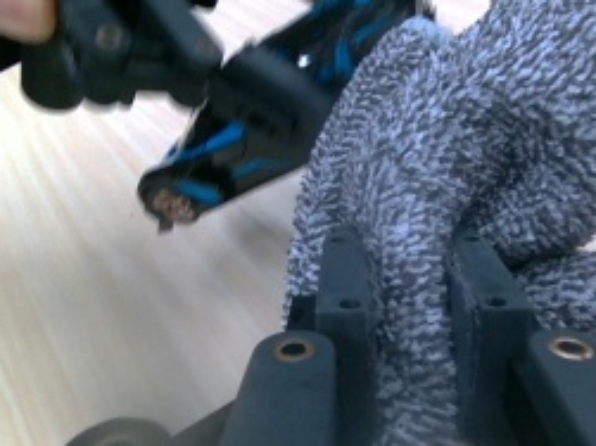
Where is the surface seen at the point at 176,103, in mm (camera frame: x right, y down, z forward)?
(-32, -32, 143)

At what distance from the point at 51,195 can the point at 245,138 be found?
22.0 centimetres

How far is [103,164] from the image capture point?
0.351 metres

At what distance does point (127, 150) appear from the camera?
1.162 ft

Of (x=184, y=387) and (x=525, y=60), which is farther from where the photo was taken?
(x=184, y=387)

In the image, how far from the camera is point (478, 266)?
81 millimetres

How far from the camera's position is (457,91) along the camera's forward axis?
0.090 metres

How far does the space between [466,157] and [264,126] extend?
0.071 meters

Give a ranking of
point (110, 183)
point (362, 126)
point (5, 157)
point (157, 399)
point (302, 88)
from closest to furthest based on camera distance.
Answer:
point (362, 126)
point (302, 88)
point (157, 399)
point (110, 183)
point (5, 157)

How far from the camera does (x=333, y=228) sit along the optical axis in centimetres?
9.9

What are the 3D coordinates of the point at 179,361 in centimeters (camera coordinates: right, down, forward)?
(-5.2, 6.2, 23.7)

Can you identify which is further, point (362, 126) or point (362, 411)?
point (362, 126)

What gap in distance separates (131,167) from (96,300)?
99mm

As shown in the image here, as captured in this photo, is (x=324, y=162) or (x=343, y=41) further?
(x=343, y=41)

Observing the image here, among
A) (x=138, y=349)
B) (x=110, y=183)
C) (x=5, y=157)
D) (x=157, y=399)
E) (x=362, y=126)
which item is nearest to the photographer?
(x=362, y=126)

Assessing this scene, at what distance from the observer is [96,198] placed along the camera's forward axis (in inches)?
12.96

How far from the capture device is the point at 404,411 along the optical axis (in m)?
0.081

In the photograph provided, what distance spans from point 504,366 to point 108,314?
233 mm

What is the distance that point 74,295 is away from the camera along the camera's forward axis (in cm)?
28.1

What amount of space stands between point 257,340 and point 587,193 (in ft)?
0.565

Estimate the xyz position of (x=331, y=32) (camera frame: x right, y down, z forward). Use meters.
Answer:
(0.011, -0.058, 0.159)

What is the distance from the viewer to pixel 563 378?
0.059 m

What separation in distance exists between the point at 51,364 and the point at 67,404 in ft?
0.087
